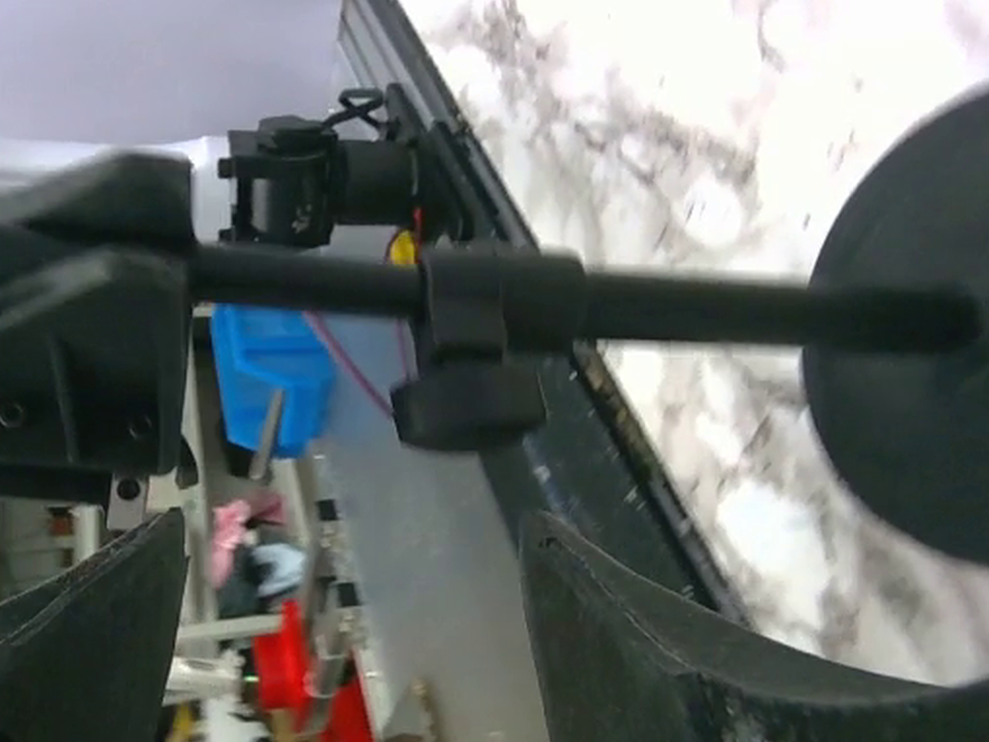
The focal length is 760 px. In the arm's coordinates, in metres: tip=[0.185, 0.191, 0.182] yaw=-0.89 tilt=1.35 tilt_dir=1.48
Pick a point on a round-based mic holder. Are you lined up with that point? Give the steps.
Round-based mic holder: pixel (904, 420)
Where the gripper would land if lowered straight down: (904, 473)
Gap right in the picture ≈ -0.001 m
Gap up in the picture ≈ 0.013 m
Picture right, in the arm's axes = (cos(yaw), sin(yaw)) = (cos(-0.89), sin(-0.89)) = (0.629, -0.777)
Picture up, in the arm's axes = (-sin(yaw), cos(yaw)) = (0.777, 0.629)
Move = gap right · picture right + gap up · picture up = -0.001 · (0.629, -0.777) + 0.013 · (0.777, 0.629) = (0.009, 0.009) m
New position = tip + move = (0.185, 0.191) + (0.009, 0.009) = (0.194, 0.200) m
Distance to move = √(0.009² + 0.009²) = 0.013 m
Lined up (within 0.02 m)? 0.013 < 0.02, so yes
